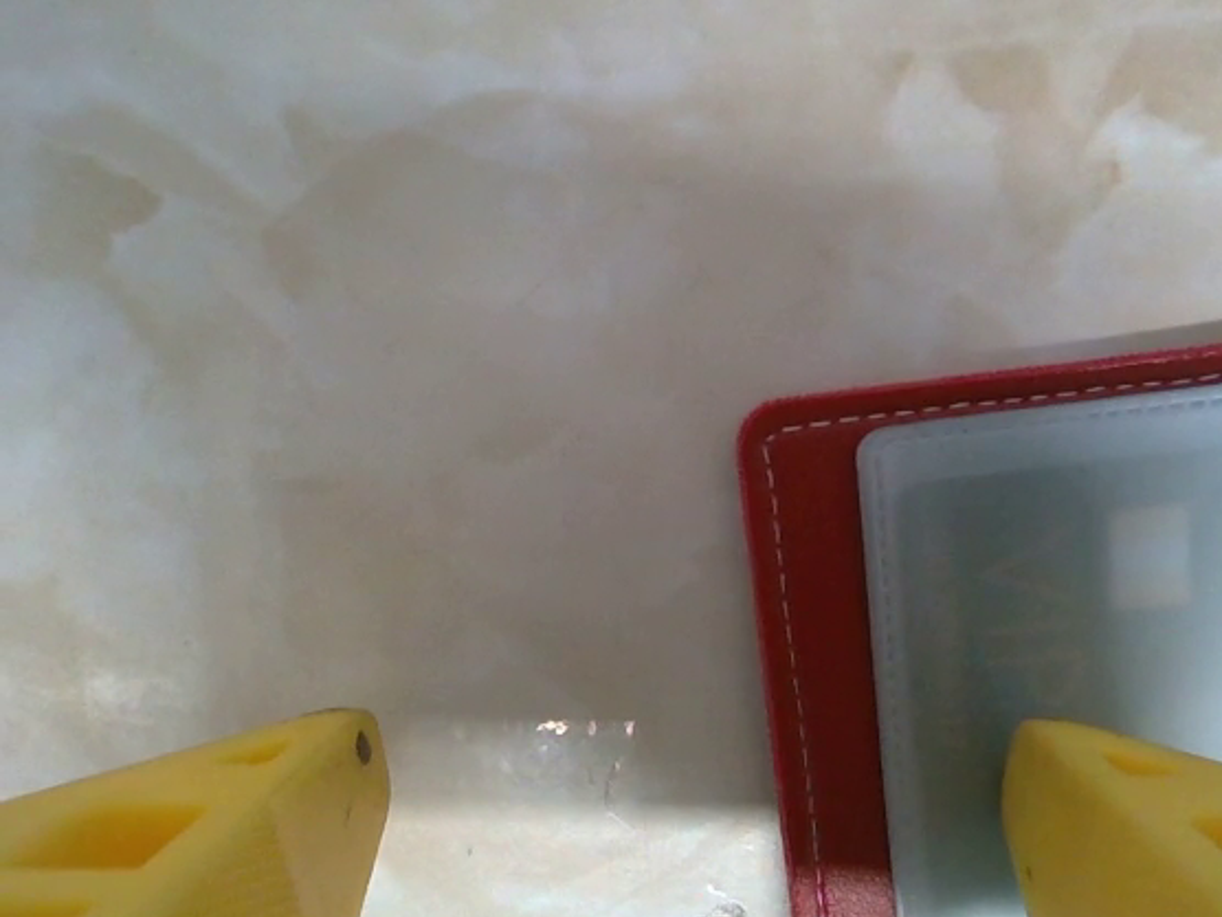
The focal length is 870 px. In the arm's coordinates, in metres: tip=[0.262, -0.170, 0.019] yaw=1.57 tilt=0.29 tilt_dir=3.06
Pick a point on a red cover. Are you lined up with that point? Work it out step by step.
Red cover: pixel (798, 445)
Where the gripper would land: (694, 719)
Error right in the picture ≈ 0.011 m
Error up in the picture ≈ 0.033 m
Picture right, in the arm's axes = (cos(yaw), sin(yaw)) = (cos(1.57), sin(1.57)) = (0.001, 1.000)
Picture up, in the arm's axes = (-sin(yaw), cos(yaw)) = (-1.000, 0.001)
Move = error right × picture right + error up × picture up = 0.011 × (0.001, 1.000) + 0.033 × (-1.000, 0.001) = (-0.033, 0.011) m
Goal = tip + move = (0.262, -0.170) + (-0.033, 0.011) = (0.229, -0.159) m
Length of the move = √((-0.033)² + 0.011²) = 0.035 m
Lined up (within 0.02 m)? 0.035 ≥ 0.02, so no
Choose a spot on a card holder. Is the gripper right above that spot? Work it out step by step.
Card holder: pixel (1159, 566)
Where the gripper would land: (694, 719)
Error right in the picture ≈ 0.052 m
Error up in the picture ≈ 0.020 m
Picture right, in the arm's axes = (cos(yaw), sin(yaw)) = (cos(1.57), sin(1.57)) = (0.001, 1.000)
Picture up, in the arm's axes = (-sin(yaw), cos(yaw)) = (-1.000, 0.001)
Move = error right × picture right + error up × picture up = 0.052 × (0.001, 1.000) + 0.020 × (-1.000, 0.001) = (-0.020, 0.052) m
Goal = tip + move = (0.262, -0.170) + (-0.020, 0.052) = (0.242, -0.118) m
Length of the move = √((-0.020)² + 0.052²) = 0.056 m
Lined up (within 0.02 m)? 0.056 ≥ 0.02, so no
